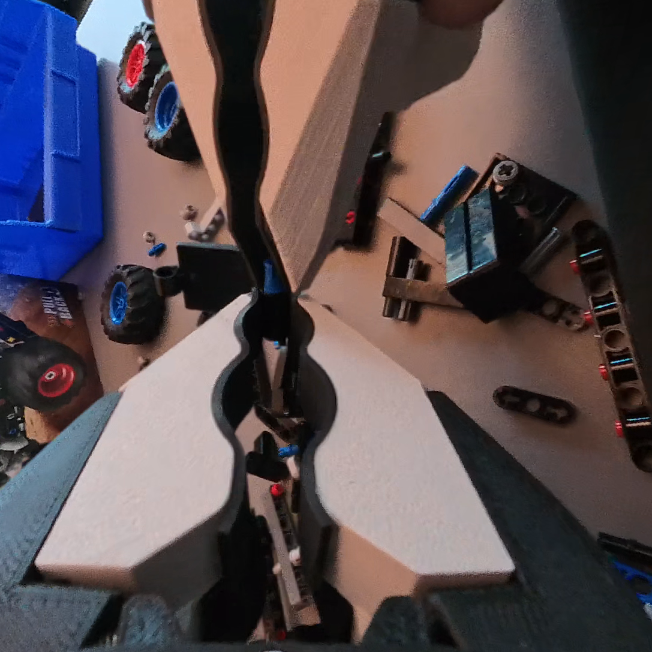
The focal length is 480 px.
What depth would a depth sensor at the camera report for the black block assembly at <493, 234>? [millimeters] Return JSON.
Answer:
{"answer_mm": 155}
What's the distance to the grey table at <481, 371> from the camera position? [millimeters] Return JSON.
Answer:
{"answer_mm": 175}
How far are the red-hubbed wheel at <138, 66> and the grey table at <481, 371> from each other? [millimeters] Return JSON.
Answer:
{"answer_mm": 317}
